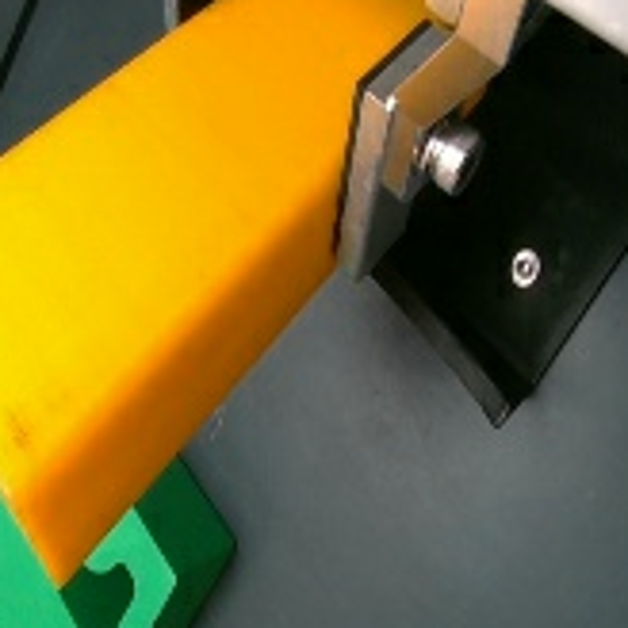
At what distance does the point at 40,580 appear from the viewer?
0.924ft

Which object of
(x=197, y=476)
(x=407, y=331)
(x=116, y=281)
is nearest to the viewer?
(x=116, y=281)

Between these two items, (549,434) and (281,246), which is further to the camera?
(549,434)

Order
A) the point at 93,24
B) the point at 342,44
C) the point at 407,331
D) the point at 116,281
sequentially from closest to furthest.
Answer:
the point at 116,281 < the point at 342,44 < the point at 407,331 < the point at 93,24

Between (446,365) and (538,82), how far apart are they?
0.09 meters

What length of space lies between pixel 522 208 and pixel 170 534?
17.9 cm

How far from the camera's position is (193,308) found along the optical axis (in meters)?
0.10

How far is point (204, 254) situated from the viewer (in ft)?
0.35

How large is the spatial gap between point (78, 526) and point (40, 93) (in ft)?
1.04

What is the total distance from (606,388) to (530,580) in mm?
62

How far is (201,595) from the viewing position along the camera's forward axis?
292 millimetres

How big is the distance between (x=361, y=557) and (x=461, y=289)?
98mm

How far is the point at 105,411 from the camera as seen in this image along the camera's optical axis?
9.3cm

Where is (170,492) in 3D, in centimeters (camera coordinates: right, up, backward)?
(-6.9, -6.4, -28.5)

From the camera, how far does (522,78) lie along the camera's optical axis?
0.783 ft

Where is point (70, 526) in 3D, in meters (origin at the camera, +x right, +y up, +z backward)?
(-0.041, -0.027, -0.098)

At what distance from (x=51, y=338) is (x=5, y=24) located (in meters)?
0.33

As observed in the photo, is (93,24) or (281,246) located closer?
(281,246)

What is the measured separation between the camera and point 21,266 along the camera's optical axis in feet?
0.33

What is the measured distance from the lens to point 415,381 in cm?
26.2

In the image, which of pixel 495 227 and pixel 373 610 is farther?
pixel 373 610

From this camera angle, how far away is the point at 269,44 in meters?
0.14

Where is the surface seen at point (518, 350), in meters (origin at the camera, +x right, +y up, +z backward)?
(0.077, -0.010, -0.239)
